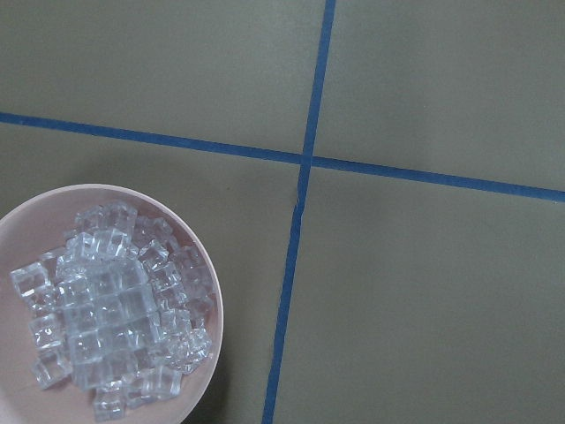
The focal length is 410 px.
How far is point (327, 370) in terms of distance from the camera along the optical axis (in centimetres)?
38.7

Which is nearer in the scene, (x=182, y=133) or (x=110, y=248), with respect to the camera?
(x=110, y=248)

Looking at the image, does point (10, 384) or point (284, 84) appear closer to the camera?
point (10, 384)

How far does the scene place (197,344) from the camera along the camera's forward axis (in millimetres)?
341

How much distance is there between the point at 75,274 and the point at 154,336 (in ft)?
0.274

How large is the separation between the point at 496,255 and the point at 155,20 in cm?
41.1

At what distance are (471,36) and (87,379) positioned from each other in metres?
0.474

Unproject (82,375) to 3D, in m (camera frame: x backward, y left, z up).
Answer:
(-0.336, 0.166, -0.136)

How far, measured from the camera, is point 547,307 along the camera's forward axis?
386 millimetres

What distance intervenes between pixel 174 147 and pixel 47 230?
13.6 centimetres

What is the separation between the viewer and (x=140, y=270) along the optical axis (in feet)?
1.119

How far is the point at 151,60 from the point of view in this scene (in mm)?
414

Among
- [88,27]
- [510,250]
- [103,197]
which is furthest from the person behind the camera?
[88,27]

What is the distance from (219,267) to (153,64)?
0.709ft

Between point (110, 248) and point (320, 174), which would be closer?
point (110, 248)

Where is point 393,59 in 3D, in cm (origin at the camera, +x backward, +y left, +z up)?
(-40.7, -10.9, 15.1)

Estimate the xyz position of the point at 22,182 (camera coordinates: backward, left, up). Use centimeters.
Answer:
(-40.8, 26.2, 2.8)

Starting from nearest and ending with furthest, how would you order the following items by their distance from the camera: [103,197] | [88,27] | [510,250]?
[103,197], [510,250], [88,27]

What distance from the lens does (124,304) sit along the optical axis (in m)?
0.337

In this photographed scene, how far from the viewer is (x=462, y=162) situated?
0.398 meters

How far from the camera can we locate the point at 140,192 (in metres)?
0.405

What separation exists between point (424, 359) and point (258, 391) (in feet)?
0.525

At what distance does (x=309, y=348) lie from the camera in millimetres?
389
